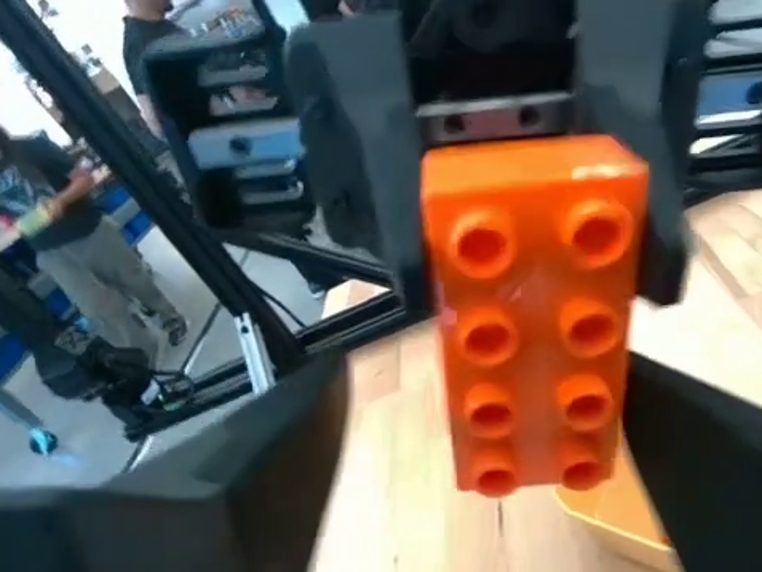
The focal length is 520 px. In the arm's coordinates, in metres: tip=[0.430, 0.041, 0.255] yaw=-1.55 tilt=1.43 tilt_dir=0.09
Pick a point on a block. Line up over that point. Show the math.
Block: pixel (537, 320)
Where the gripper would land: below the image
Error right in the image: about 0.015 m
Error up in the image: about -0.018 m, ignoring height (the point only appears above the landing spot because of the viewpoint)
Image right, in the arm's axes = (cos(yaw), sin(yaw)) = (cos(-1.55), sin(-1.55)) = (0.021, -1.000)
Image up, in the arm's axes = (-sin(yaw), cos(yaw)) = (1.000, 0.021)
Move = error right * image right + error up * image up = 0.015 * (0.021, -1.000) + (-0.018) * (1.000, 0.021) = (-0.018, -0.015) m
Target = tip + move = (0.430, 0.041) + (-0.018, -0.015) = (0.412, 0.026) m
Length of the move = sqrt((-0.018)^2 + (-0.015)^2) = 0.023 m
Already lined up (within 0.02 m)? 0.023 >= 0.02, so no
